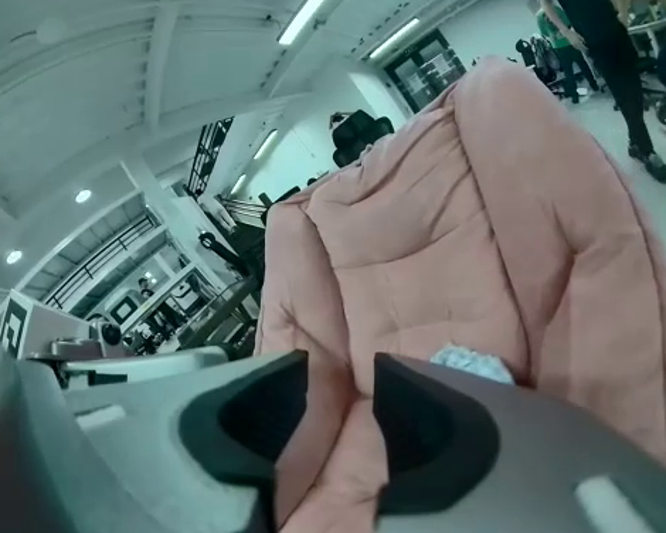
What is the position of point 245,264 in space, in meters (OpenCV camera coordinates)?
(-0.990, -0.017, 2.344)

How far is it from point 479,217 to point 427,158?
13.3 cm

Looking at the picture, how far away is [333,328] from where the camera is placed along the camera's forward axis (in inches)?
19.14

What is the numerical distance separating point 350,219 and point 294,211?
181mm

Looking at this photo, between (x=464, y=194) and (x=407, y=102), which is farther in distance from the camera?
(x=407, y=102)

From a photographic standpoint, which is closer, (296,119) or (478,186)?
(478,186)

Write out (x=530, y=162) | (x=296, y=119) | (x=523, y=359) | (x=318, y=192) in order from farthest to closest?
(x=296, y=119) > (x=318, y=192) > (x=523, y=359) > (x=530, y=162)

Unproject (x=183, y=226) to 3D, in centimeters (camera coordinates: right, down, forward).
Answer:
(-165.2, -42.2, 206.9)

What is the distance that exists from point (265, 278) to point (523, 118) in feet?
1.870

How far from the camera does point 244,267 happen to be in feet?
7.727

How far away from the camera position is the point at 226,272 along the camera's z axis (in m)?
2.286

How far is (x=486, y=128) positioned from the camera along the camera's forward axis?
227mm

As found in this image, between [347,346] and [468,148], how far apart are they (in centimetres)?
46.9

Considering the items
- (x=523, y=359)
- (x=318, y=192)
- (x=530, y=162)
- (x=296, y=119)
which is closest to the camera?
(x=530, y=162)

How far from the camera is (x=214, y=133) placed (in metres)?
4.110

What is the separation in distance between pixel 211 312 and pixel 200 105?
125.58 inches

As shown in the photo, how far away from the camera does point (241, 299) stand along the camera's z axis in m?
1.344

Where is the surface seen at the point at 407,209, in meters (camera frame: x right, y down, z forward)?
(0.134, -0.103, 0.363)

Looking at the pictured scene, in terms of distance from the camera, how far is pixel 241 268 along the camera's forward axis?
2.343 m

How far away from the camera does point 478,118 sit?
0.236m

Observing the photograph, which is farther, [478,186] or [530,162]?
[478,186]

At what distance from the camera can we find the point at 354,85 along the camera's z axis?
3126 mm
